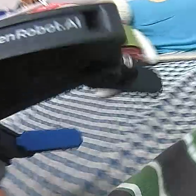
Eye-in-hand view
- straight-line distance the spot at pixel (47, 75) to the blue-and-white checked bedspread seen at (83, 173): 7.9in.
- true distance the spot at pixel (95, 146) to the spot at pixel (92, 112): 4.8in.
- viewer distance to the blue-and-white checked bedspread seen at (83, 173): 11.6in.
